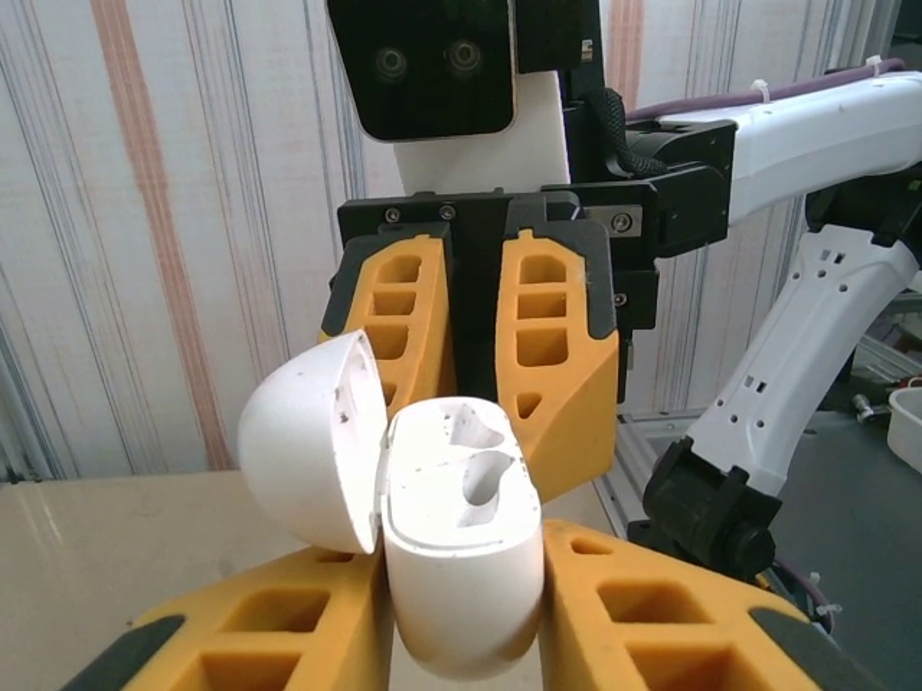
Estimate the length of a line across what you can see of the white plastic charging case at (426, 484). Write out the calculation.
True size: about 3.0 cm
Edge pixels: (360, 552), (500, 409)
Apparent size = sqrt((500 - 360)^2 + (552 - 409)^2) = 200 px
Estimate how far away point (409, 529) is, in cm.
7.0
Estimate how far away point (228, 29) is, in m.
0.575
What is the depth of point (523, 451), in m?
0.101
